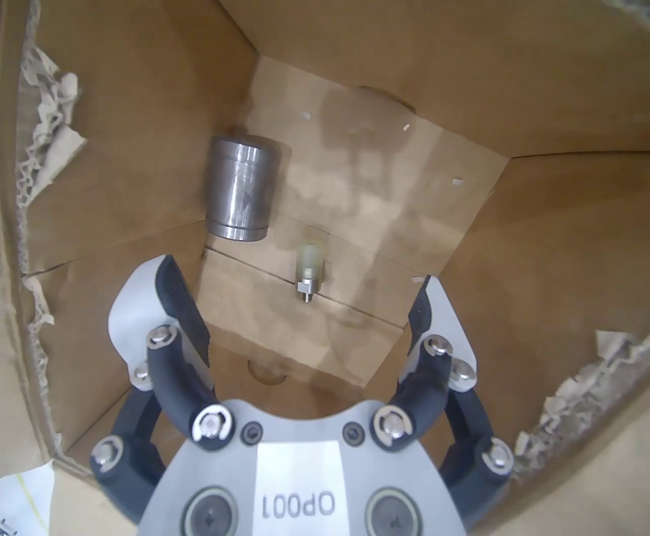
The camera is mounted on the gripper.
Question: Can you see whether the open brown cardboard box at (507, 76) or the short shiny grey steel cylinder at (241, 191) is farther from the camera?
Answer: The short shiny grey steel cylinder

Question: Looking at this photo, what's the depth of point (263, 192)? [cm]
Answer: 18.5cm

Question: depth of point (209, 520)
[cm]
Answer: 4.6cm

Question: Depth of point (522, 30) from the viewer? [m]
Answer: 0.073m

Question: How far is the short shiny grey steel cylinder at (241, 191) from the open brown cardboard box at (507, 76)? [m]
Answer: 0.160m

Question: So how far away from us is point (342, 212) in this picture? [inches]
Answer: 8.5in

